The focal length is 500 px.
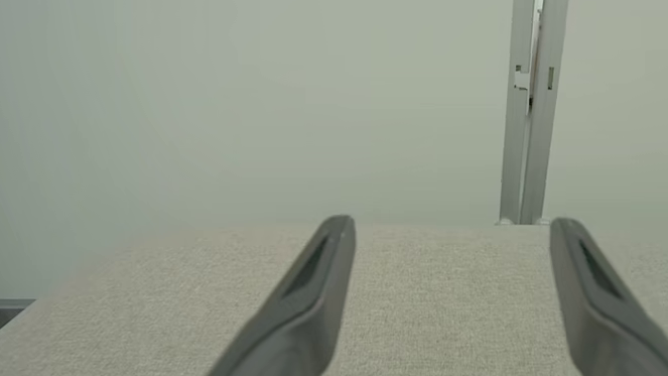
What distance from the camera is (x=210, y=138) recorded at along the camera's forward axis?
858 mm

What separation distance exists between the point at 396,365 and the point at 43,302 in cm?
33.8

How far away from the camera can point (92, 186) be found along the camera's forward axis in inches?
36.46

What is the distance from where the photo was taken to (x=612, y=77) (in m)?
0.709

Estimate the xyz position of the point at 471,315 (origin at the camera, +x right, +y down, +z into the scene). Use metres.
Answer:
(0.102, 0.096, 0.357)

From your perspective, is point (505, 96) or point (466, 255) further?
point (505, 96)

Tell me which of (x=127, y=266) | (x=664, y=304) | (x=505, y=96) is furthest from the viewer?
(x=505, y=96)

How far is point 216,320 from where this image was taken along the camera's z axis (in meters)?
0.395

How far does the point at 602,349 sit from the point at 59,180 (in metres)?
0.993

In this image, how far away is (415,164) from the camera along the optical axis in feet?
2.680

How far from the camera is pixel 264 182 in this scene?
0.874 m

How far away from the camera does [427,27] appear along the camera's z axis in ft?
2.414

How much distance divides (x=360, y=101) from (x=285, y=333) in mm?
736

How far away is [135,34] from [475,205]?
594 mm

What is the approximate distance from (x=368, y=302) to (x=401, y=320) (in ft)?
0.116

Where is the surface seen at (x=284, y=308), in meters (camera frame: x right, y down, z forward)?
(-0.008, 0.020, 0.082)

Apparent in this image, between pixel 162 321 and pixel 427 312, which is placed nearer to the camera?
pixel 427 312

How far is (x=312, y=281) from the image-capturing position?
0.289 feet

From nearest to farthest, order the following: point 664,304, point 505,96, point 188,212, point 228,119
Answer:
point 664,304 → point 505,96 → point 228,119 → point 188,212

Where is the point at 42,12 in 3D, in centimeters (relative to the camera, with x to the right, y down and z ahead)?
(-42.7, -26.1, 82.5)

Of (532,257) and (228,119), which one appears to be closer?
(532,257)

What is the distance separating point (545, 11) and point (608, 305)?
73.3 cm

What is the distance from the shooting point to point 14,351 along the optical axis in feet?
1.335
